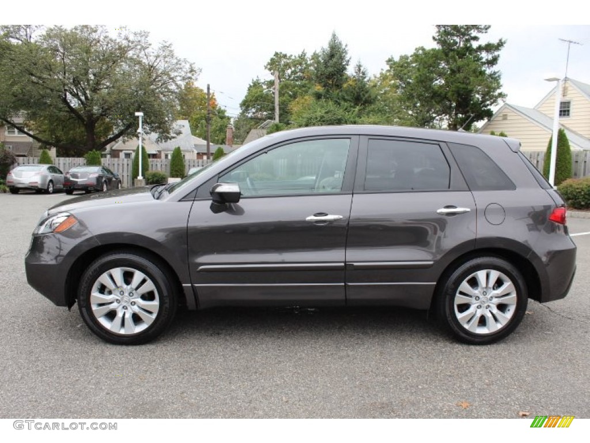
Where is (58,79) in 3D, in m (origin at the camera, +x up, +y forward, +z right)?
(9.31, 31.33, -15.51)

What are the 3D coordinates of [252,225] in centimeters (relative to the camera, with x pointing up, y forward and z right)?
(-3, 368, -33)

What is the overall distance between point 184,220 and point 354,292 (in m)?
1.44

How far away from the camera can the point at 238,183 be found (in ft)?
12.6

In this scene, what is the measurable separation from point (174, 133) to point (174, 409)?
3750cm

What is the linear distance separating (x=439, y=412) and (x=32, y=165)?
22.9 metres

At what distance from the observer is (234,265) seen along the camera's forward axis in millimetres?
3689

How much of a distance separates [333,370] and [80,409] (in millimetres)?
1667

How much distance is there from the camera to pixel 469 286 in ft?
12.4

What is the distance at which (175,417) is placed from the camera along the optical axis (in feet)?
9.20

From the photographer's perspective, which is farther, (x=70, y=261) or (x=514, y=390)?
(x=70, y=261)

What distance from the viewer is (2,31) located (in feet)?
104

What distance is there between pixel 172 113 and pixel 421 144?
111ft

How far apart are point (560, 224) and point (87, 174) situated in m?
21.6

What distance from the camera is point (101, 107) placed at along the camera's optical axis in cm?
3312

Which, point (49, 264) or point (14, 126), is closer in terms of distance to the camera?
point (49, 264)

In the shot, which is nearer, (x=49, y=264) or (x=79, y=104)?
(x=49, y=264)

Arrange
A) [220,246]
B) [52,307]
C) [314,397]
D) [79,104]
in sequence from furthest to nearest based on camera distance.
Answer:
[79,104] → [52,307] → [220,246] → [314,397]

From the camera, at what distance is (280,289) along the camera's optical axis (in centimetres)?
374

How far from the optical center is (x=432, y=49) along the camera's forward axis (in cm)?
2992

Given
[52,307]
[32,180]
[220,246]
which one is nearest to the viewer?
[220,246]

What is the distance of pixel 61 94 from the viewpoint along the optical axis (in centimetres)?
3234

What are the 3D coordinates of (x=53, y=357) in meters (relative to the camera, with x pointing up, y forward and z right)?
(-1.02, 3.59, -1.81)
